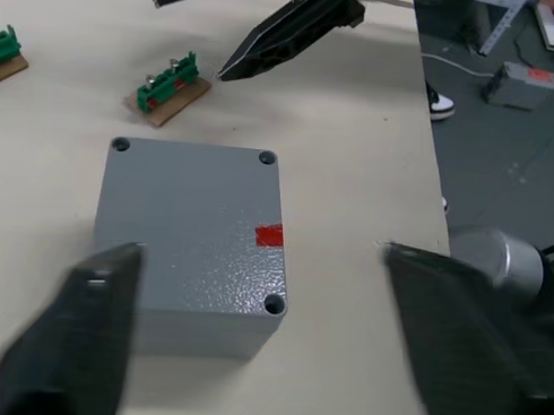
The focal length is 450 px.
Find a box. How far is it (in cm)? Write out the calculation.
Pixel: (200, 205)
Edge pixels: (95, 244), (283, 251)
Span in pixels = sqrt((283 - 95)^2 + (251 - 244)^2) = 188 px
True span: about 7.0 cm
Depth = focal length * true span / span in pixels = 450 * 7.0 / 188 = 16.8 cm
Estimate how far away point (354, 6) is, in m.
0.23
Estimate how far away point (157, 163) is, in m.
0.18
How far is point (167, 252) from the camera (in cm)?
16.3
